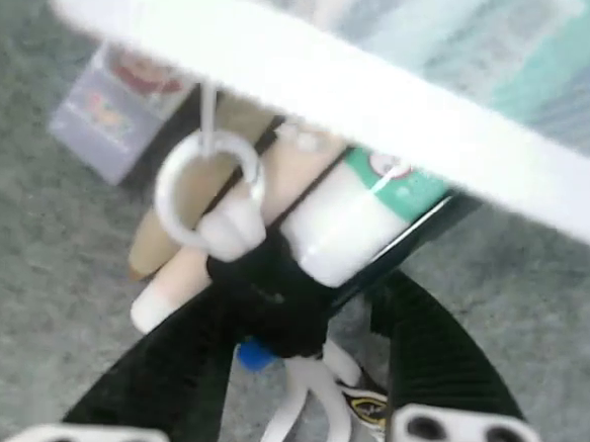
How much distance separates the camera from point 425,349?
9.4cm

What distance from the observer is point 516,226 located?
10.5 centimetres

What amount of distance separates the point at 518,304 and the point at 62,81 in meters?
0.115

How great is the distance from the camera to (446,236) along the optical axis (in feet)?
0.349

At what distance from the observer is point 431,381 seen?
0.087 m

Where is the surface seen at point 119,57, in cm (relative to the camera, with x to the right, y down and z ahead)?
(-2.9, -2.7, 7.7)

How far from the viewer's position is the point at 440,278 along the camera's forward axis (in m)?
0.112

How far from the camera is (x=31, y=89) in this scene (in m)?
0.093

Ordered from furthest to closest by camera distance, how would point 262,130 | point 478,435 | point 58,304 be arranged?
point 58,304 > point 262,130 > point 478,435

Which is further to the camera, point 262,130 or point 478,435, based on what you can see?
point 262,130

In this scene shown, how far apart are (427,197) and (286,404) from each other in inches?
2.92

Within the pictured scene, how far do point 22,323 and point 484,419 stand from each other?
114 mm

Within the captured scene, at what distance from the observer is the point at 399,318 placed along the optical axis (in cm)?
10.3

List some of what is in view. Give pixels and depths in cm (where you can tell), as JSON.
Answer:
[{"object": "zipper pull ring", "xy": [207, 183]}, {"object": "green label", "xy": [411, 195], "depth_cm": 9.3}]

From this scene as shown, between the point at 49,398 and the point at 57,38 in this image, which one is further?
the point at 49,398

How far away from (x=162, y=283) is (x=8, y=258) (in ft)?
0.128

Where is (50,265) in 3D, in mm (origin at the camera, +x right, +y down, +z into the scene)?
(-60, 11, 114)

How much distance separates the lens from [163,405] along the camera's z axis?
0.268ft
